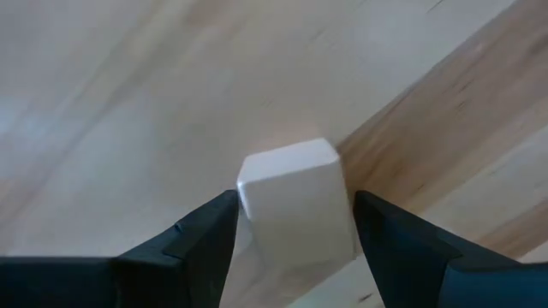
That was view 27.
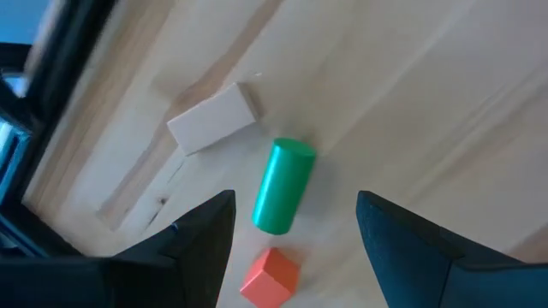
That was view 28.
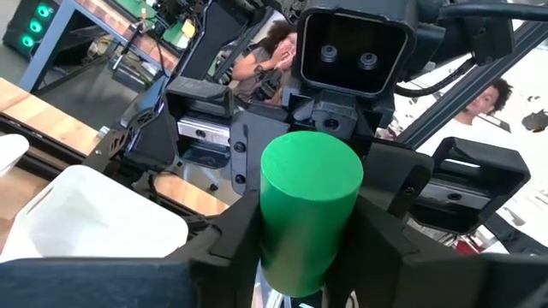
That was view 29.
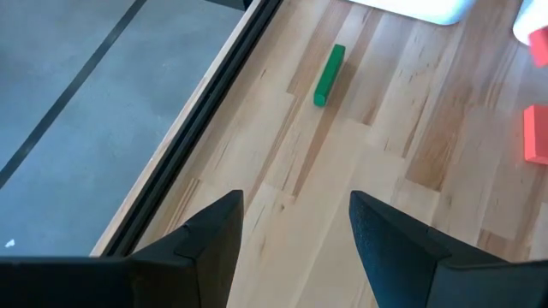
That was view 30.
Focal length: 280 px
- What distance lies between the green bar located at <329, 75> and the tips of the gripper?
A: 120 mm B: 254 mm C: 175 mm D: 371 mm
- B
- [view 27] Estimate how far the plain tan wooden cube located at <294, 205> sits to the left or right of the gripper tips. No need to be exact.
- 4 mm to the left.
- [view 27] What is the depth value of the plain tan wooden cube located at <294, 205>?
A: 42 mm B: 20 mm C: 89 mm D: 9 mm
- C
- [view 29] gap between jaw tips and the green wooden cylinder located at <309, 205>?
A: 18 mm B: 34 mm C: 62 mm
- B
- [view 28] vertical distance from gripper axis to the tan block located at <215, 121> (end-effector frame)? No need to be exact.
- 13 mm up.
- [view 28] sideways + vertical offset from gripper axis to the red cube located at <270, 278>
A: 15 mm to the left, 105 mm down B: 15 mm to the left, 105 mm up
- A
